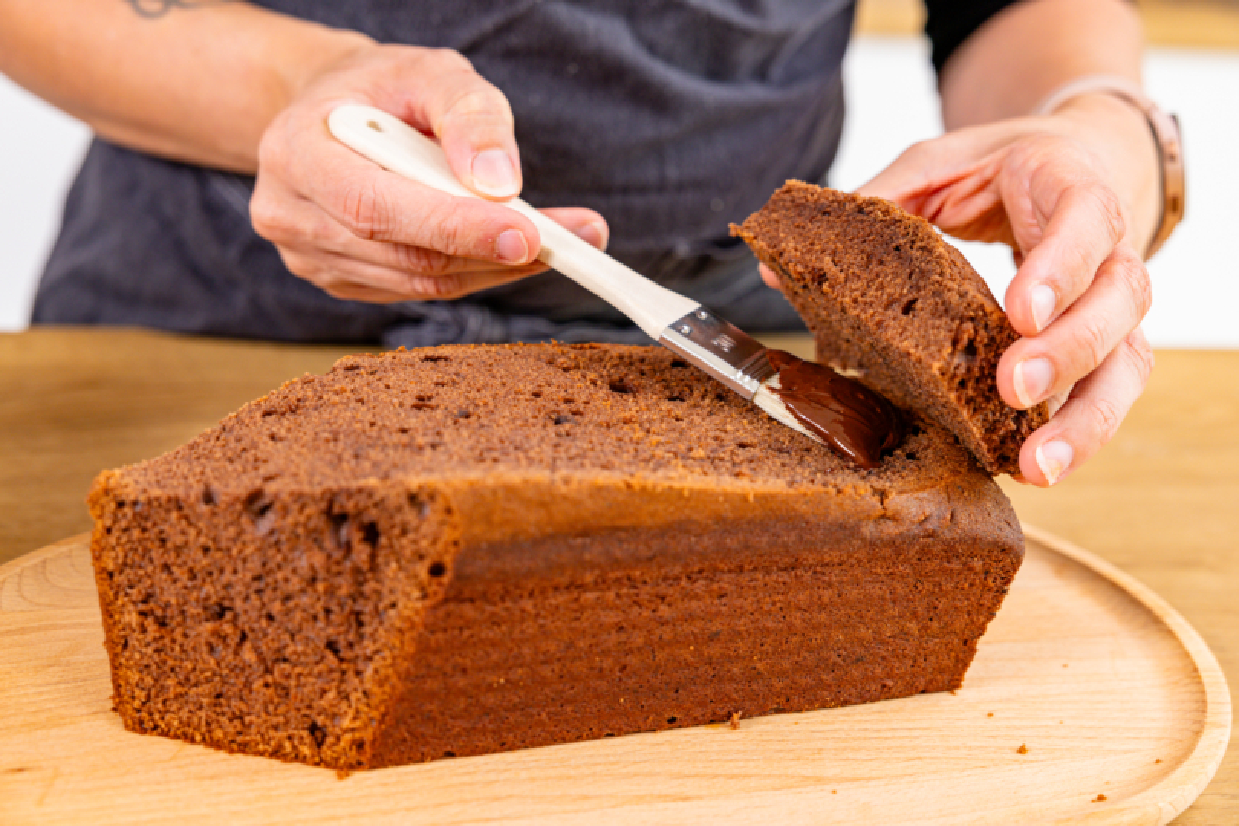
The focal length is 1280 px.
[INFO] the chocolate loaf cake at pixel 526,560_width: 10.0 cm
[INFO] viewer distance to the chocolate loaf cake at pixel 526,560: 30.7 cm
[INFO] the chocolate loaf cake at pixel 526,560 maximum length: 23.1 cm
